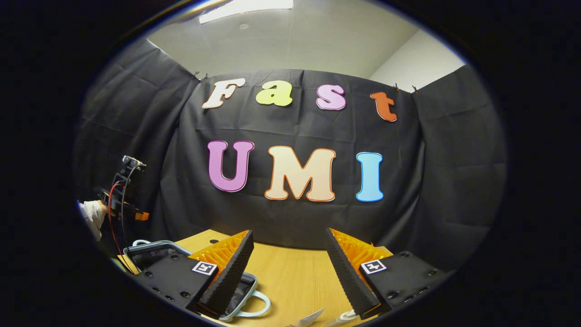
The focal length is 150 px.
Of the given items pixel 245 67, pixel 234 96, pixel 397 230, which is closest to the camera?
pixel 397 230

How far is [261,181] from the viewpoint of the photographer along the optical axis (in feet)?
2.434

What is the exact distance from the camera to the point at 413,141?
2.371 feet

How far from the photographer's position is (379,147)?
2.463 ft

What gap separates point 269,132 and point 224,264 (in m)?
0.772

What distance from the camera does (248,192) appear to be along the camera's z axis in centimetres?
73.9

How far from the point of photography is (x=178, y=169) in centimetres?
76.2

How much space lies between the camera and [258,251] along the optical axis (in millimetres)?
634

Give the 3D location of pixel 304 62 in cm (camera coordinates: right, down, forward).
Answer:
(23.8, -198.9, 182.2)

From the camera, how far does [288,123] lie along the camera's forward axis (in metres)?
0.796

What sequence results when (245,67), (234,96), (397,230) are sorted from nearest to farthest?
1. (397,230)
2. (234,96)
3. (245,67)

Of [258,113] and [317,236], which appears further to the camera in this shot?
[258,113]

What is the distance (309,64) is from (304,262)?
2832 mm

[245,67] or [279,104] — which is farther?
[245,67]

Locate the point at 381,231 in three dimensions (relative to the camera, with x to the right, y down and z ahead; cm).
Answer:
(55.9, 44.5, 68.2)

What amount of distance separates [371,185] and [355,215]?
20.8 centimetres

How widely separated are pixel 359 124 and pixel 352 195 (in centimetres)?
48.5

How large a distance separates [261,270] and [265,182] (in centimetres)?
49.7

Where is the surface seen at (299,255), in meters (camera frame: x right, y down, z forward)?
(0.047, 0.530, 0.640)

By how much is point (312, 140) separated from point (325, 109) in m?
0.267

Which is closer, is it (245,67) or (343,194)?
(343,194)

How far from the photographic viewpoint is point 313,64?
184.2cm

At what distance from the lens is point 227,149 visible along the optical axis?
30.18 inches
